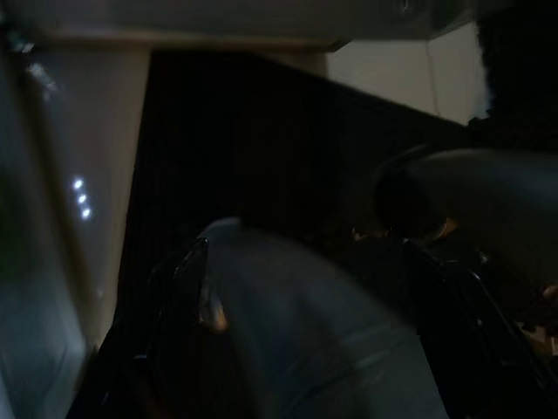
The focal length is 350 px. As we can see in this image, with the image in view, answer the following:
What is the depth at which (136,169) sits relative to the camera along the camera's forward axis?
56.6 cm

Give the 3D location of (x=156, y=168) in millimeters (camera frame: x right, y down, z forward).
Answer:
(-206, -68, 579)

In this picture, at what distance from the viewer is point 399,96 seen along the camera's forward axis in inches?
31.56

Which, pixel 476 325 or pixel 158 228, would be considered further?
pixel 158 228

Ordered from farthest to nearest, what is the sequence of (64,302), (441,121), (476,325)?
(441,121), (64,302), (476,325)

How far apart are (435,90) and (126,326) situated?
91.1cm

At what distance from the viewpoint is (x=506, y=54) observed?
0.88 metres

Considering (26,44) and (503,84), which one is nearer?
(26,44)

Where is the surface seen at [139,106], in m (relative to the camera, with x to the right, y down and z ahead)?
(-0.232, -0.170, 0.570)

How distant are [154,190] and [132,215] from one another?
5.4cm

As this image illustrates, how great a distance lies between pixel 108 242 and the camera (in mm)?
555

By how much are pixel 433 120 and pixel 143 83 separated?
652 mm

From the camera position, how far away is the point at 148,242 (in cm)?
57.8

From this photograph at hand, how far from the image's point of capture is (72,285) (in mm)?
507

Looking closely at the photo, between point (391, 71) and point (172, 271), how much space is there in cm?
82.1

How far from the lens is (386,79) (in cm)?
78.8

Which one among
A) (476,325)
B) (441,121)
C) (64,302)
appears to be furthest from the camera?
(441,121)

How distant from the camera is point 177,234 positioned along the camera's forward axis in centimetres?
59.5

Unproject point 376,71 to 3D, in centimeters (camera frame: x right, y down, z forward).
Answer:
(21.3, -30.9, 77.9)

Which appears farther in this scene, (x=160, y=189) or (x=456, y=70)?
(x=456, y=70)

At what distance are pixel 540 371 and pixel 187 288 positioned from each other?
0.07m

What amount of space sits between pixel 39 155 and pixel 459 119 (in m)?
0.88

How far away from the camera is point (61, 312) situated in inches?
18.40
